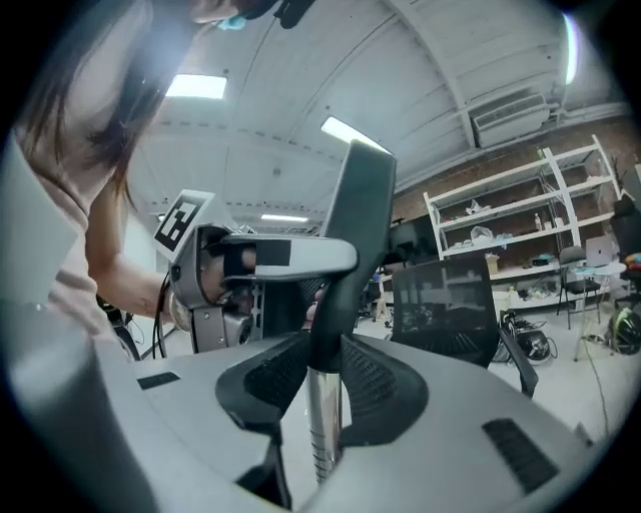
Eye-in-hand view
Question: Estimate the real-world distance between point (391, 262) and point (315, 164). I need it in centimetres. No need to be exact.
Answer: Roughly 241 cm

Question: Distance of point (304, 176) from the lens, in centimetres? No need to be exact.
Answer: Roughly 287 cm

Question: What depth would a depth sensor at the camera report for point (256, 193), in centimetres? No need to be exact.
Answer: Roughly 312 cm

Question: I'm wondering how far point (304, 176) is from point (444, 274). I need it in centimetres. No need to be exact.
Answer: Roughly 302 cm

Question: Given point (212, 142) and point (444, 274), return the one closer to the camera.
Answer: Point (444, 274)

